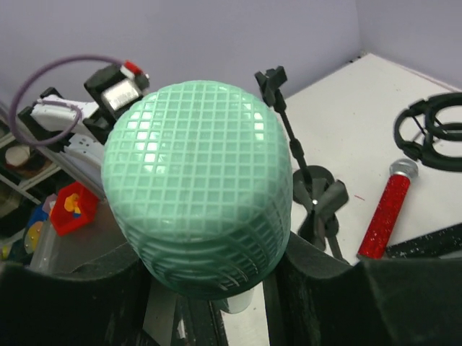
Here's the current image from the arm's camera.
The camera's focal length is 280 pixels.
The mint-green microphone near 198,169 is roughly 4.3 cm across.
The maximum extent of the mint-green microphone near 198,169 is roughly 6.2 cm.
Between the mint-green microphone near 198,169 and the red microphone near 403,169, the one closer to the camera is the mint-green microphone.
